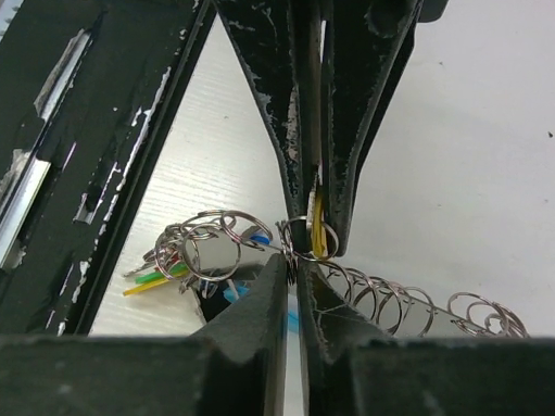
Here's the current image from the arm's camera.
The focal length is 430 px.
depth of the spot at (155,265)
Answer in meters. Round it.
0.26
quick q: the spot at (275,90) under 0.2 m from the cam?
Yep.
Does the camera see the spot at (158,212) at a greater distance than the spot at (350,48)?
Yep.
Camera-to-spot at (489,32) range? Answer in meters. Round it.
0.33
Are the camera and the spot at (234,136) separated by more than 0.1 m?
Yep.
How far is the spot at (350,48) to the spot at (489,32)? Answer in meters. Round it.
0.31
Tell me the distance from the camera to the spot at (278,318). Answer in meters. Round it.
0.09
